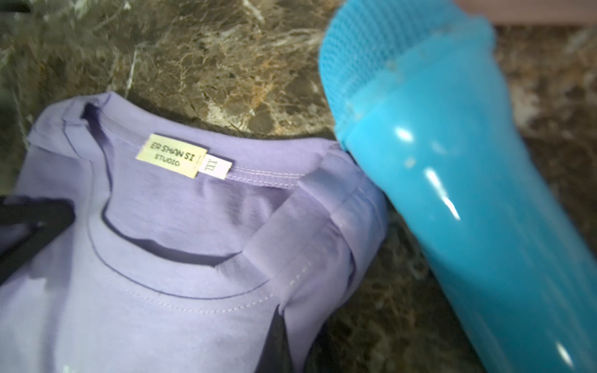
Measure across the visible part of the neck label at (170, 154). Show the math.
Real size ≈ 1.7 cm
Edges: (166, 168), (176, 139)
Size in pixels = √((176 - 166)² + (168 - 139)²) = 31 px
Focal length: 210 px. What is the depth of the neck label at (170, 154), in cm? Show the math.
Depth = focal length × real size / size in pixels = 210 × 1.7 / 31 = 11.5 cm
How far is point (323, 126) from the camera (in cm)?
10.5
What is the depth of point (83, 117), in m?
0.14
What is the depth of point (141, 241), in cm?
11.4
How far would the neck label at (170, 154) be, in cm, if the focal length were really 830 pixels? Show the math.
Depth = focal length × real size / size in pixels = 830 × 1.7 / 31 = 45.5 cm
